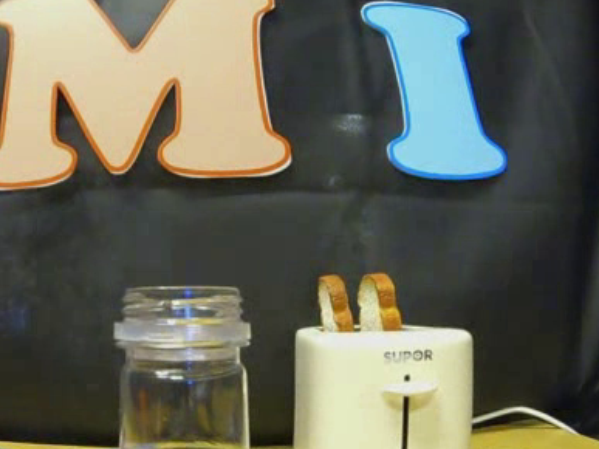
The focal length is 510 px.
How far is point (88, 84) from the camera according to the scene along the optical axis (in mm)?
531

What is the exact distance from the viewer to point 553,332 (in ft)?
1.95

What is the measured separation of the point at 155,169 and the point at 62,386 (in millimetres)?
309

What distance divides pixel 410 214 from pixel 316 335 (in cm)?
25.2

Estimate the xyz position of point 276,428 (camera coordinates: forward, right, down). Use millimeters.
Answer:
(537, -22, 272)

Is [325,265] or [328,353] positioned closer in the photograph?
[328,353]

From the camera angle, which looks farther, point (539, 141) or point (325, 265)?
point (539, 141)

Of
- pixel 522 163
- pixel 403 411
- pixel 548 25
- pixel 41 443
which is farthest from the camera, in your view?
pixel 548 25

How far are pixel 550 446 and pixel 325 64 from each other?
0.60 metres

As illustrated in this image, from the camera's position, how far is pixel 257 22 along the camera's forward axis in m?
0.59

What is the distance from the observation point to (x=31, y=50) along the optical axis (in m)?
0.52

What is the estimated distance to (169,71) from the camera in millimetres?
555

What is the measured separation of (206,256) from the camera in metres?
0.54

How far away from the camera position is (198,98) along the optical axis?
0.56 meters

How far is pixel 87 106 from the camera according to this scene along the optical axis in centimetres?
52.7

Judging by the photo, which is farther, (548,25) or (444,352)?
(548,25)

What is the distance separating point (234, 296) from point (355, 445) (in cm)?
23.7

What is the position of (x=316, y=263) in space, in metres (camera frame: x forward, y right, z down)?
(0.558, 0.020, 0.050)

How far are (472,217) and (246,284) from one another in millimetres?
296

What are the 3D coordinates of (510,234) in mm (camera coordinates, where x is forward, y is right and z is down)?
(599, 272, 5)

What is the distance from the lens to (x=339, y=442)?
12.62 inches

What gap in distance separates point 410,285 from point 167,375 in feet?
1.56

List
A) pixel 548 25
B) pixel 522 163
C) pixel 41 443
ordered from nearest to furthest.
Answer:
pixel 41 443
pixel 522 163
pixel 548 25
